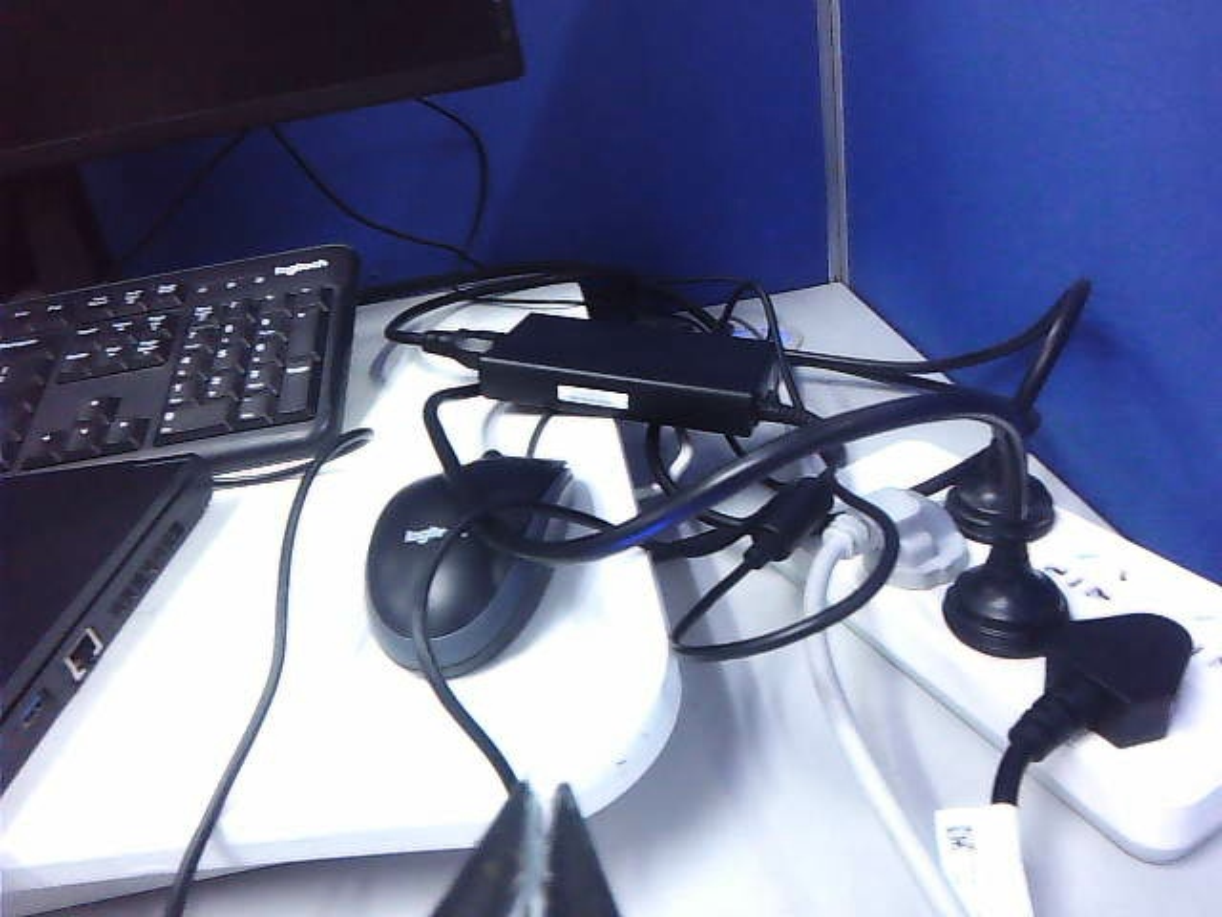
Prompt: Reading the picture as a north-up map, is the mouse further south than the black rectangular power adapter?
Response: yes

Prompt: If a laser pointer held at the black rectangular power adapter put its dot on the mouse, in which direction across the image was it shining, right or left?
Response: left

Prompt: To check whether a tray fits between them, you run a ruler from the black rectangular power adapter toward the mouse. Which way in the picture does it point, left or right?
Response: left

Prompt: If the image is covered over from the bottom upward, is the black rectangular power adapter hidden before the mouse?
Response: no

Prompt: To make the black rectangular power adapter as far from the camera as the mouse, which way would the black rectangular power adapter need to move, away from the camera or toward the camera?
Response: toward the camera

Prompt: To put the black desktop keyboard near x=218, y=362 at the image centre by turning the camera, should the camera turn left or right?
Response: left

